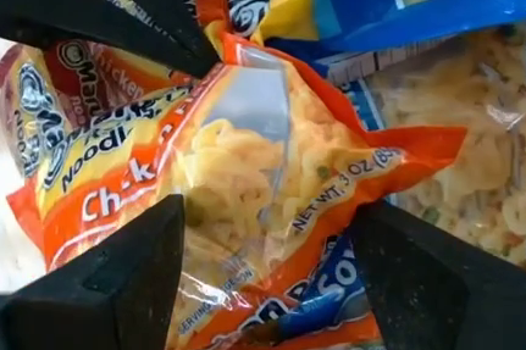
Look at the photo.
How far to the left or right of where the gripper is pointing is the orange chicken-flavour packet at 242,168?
0.3 inches left

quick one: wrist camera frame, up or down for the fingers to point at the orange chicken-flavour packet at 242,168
up

